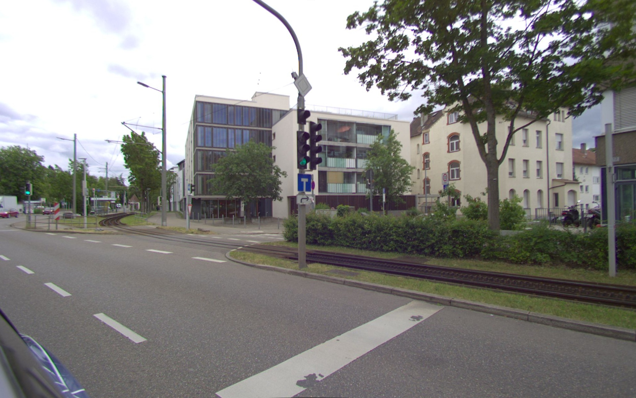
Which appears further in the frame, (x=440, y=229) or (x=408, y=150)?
(x=408, y=150)

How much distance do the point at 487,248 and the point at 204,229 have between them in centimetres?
1967

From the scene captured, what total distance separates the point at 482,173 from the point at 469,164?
2.07 m

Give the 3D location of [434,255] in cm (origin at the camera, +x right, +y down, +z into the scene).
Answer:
(358, 166, 977)

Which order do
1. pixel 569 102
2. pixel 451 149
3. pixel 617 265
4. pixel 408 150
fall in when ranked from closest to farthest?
pixel 617 265 → pixel 569 102 → pixel 408 150 → pixel 451 149

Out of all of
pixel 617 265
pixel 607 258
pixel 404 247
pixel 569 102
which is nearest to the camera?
pixel 617 265

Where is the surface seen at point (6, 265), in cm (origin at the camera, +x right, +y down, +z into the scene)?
(-782, 167, 843)

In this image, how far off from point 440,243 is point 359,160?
91.0 ft

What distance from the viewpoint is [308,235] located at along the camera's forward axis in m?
13.0

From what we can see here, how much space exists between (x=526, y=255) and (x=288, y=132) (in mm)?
29115

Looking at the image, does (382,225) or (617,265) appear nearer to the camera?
(617,265)

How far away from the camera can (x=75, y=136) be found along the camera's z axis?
38358mm

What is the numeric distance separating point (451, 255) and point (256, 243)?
7.31 metres

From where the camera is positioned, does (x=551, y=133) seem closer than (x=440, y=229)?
No

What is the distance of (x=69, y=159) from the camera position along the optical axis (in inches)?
1626

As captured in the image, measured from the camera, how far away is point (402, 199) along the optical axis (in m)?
29.4

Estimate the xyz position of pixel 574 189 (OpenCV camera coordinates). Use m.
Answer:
(31.31, -1.01, 39.53)

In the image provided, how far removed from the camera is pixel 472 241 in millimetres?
9376

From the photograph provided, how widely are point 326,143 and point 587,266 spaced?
2900 cm

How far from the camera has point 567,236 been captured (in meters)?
7.82

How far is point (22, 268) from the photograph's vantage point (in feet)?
26.4

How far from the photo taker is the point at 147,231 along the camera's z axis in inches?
826

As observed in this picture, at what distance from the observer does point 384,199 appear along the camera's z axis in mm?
26599
